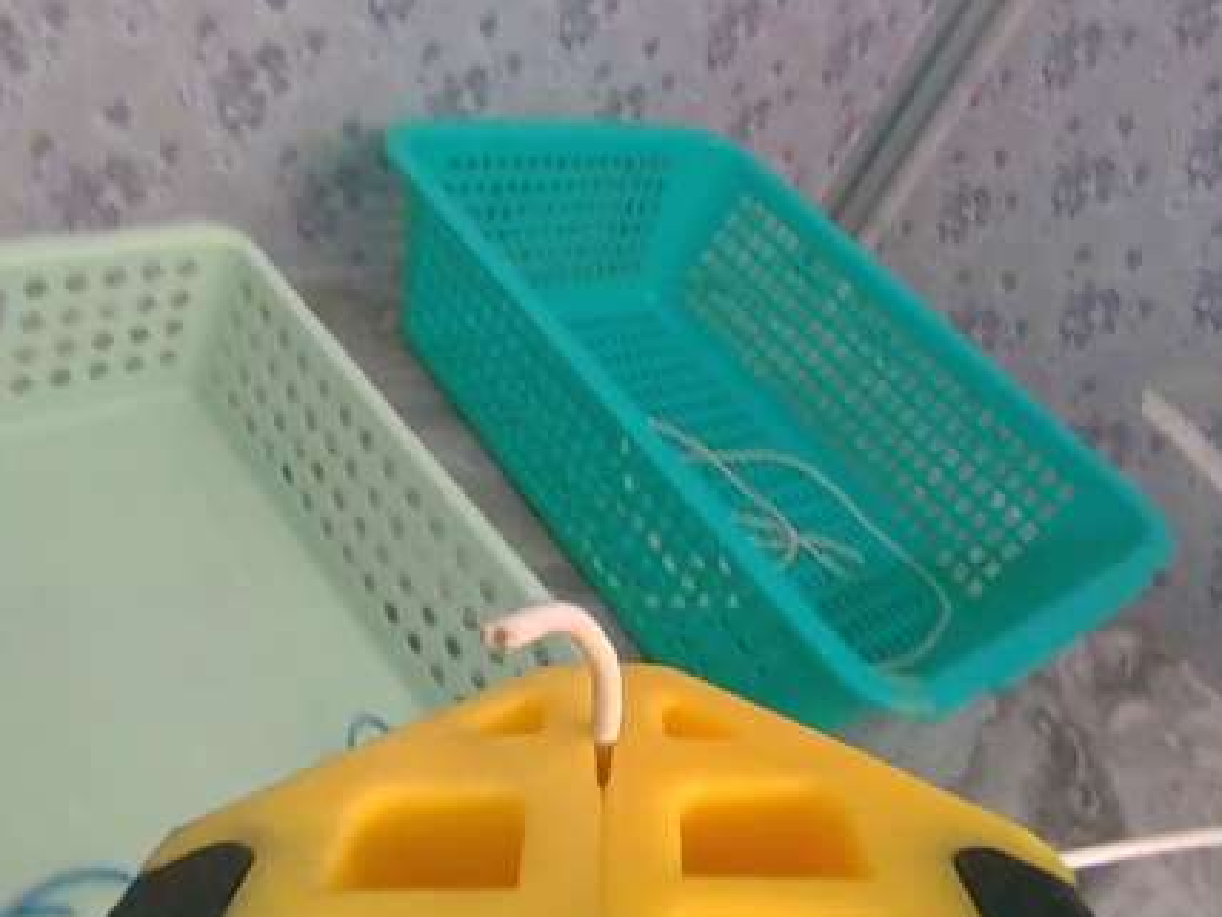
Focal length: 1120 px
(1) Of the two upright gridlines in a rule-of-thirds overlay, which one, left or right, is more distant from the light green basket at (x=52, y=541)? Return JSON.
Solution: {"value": "right"}
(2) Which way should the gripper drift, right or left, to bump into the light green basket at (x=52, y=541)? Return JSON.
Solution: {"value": "left"}
